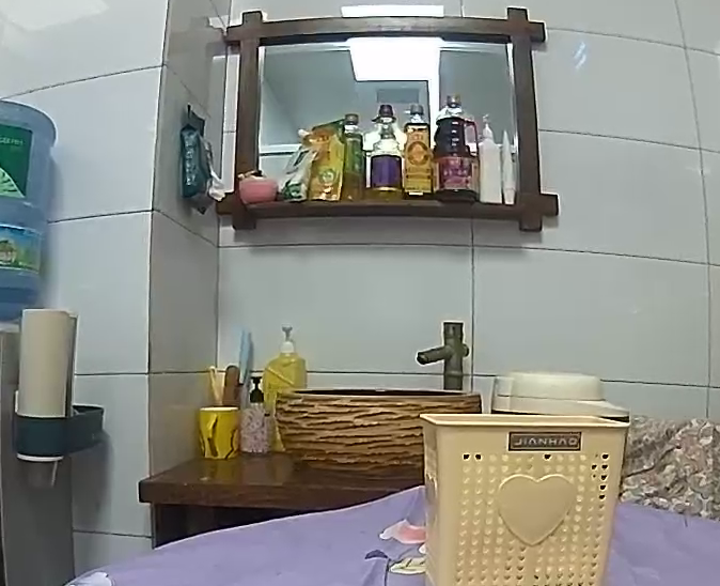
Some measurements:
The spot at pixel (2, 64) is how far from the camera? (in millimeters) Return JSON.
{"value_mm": 1235}
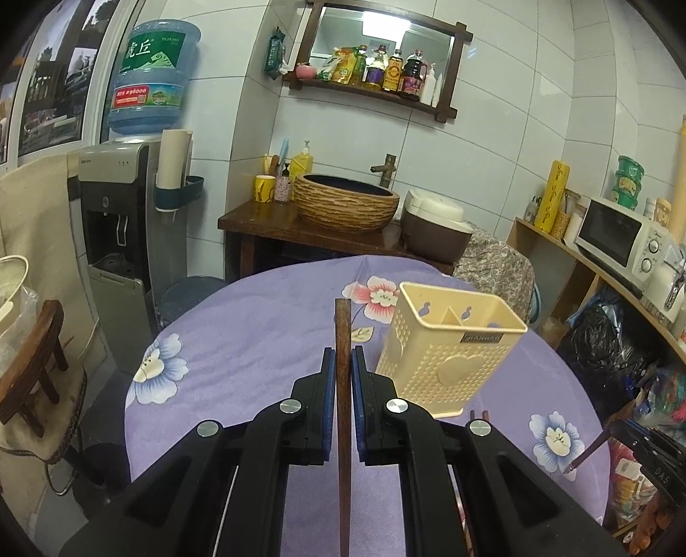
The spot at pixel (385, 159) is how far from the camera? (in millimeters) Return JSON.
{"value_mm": 1048}
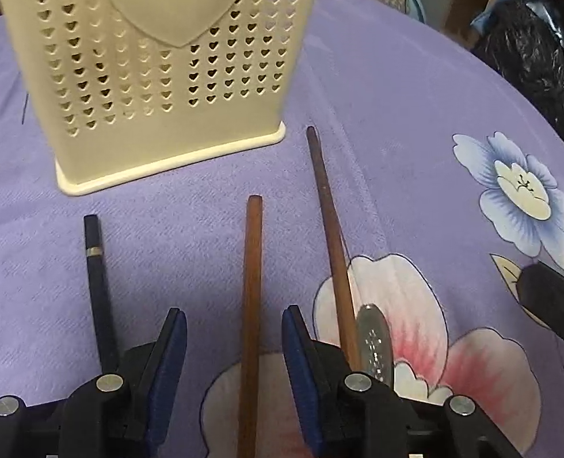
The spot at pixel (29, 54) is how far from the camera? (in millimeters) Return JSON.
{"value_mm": 92}
